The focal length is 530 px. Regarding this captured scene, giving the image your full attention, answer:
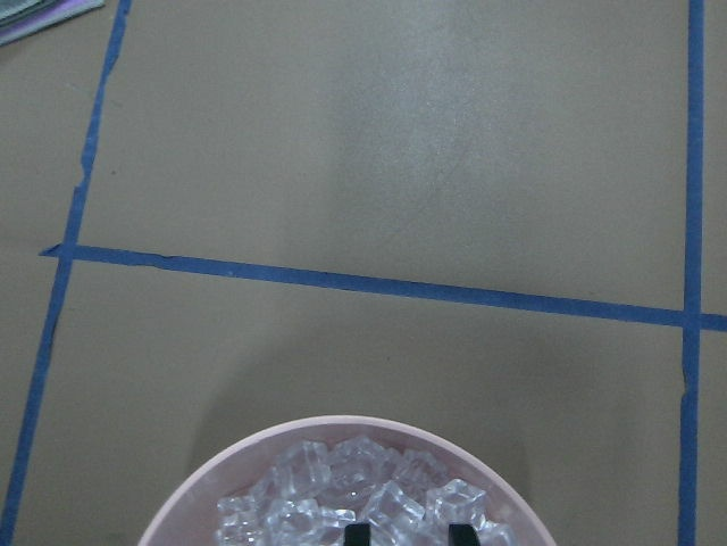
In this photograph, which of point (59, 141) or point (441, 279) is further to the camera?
point (59, 141)

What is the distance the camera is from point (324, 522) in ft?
0.87

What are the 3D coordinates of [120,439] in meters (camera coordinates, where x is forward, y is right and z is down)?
(0.332, -0.154, 0.107)

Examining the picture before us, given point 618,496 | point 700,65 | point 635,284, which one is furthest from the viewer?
point 700,65

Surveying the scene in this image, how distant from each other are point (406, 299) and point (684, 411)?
0.592 ft

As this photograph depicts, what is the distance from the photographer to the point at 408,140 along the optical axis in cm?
35.6

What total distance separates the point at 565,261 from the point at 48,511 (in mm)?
362

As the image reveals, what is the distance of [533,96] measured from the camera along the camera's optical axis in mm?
357

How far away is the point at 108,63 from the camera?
0.38 m

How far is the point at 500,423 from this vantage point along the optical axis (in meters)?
0.32

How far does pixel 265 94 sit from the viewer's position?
36.7 cm

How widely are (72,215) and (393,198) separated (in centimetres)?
22.0

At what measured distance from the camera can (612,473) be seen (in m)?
0.31

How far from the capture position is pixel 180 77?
0.37 meters

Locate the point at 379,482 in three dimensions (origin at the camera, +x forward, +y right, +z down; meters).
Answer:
(0.272, 0.008, 0.109)

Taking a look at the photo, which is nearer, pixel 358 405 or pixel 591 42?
pixel 358 405

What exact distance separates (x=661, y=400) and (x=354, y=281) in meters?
0.20

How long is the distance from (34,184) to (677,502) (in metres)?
0.46

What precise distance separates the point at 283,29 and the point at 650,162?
0.27 meters

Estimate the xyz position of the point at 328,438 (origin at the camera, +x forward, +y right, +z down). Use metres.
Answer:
(0.274, -0.019, 0.087)

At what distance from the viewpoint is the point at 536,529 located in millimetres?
219

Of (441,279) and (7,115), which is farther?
(7,115)

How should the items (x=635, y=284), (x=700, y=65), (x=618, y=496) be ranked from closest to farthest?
(x=618, y=496) < (x=635, y=284) < (x=700, y=65)
